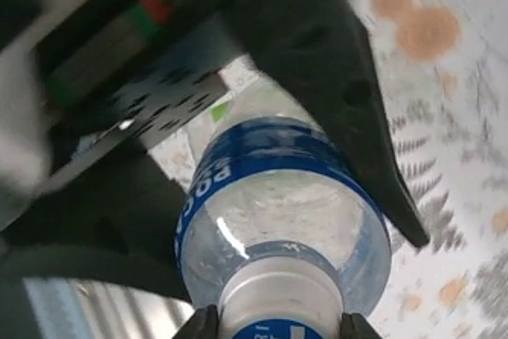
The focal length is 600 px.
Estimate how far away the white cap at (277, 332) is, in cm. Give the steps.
True size ≈ 2.6 cm
Edges: (220, 332), (339, 332)
Size in the image = 339 - 220 = 119 px
Distance from the camera = focal length × true size / size in the image = 600 × 2.6 / 119 = 13.1 cm
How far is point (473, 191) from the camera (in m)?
0.407
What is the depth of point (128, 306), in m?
0.481
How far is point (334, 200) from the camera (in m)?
0.164
